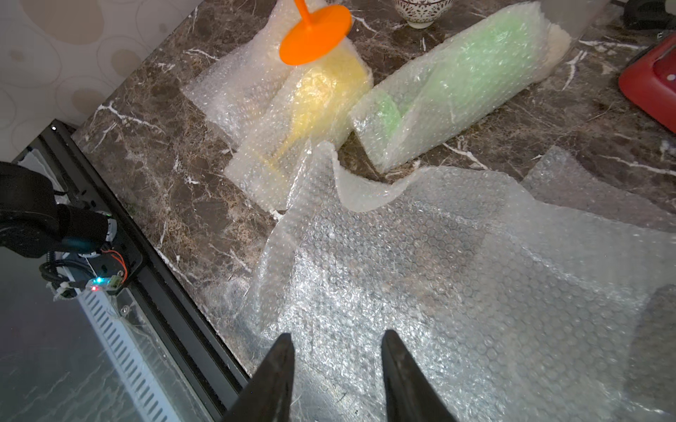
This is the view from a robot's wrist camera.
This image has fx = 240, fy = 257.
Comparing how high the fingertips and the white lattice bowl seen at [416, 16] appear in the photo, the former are lower.
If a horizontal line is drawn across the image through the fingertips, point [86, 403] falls below it.
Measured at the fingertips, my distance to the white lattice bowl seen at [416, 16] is 16.9 inches.
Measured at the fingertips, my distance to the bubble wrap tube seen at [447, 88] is 11.0 inches.
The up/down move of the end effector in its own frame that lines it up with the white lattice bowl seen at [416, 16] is 6.7 inches up.
